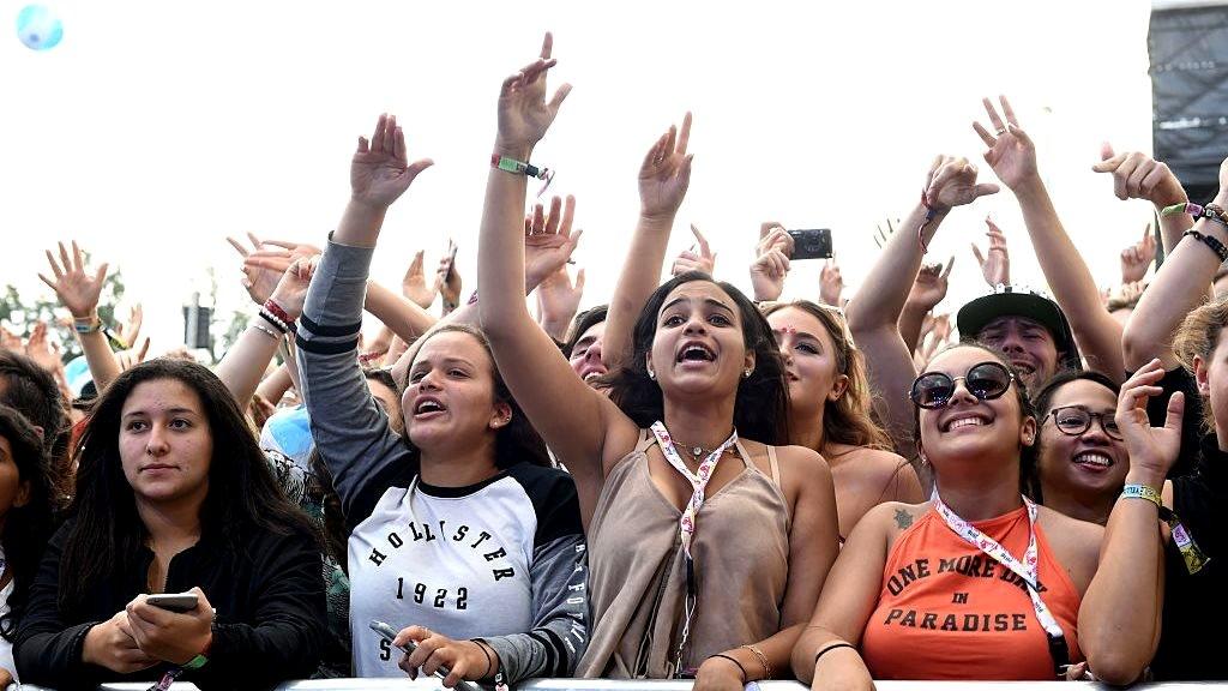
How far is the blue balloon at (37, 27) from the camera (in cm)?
690.6
